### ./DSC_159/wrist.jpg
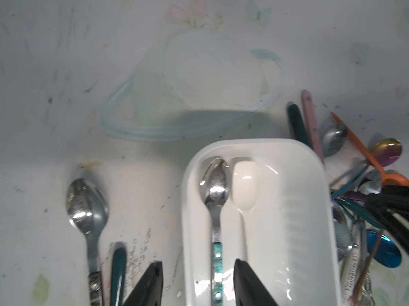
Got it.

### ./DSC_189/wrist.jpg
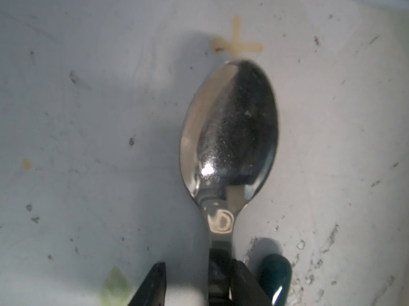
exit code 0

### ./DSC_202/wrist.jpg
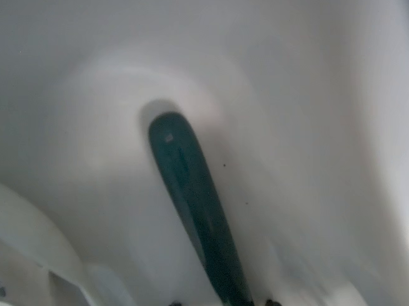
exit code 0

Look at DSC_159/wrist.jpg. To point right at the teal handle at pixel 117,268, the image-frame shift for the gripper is down.
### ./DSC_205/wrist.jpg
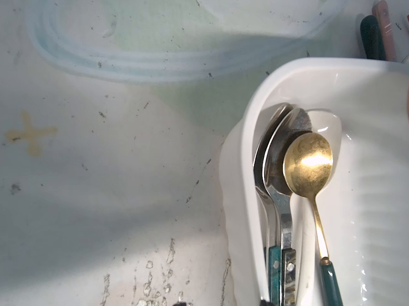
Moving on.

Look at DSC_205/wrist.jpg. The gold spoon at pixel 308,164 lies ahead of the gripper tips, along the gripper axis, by 0.08 meters.
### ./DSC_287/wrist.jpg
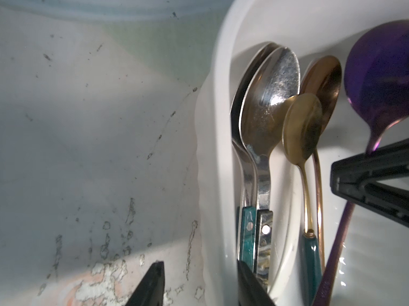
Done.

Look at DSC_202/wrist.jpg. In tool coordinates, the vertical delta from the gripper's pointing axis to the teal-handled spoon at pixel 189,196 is 0.05 meters up.
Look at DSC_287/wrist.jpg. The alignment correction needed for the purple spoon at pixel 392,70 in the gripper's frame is 0.09 meters to the right and 0.08 meters up.
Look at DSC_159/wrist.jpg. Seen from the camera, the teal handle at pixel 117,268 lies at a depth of 0.21 meters.
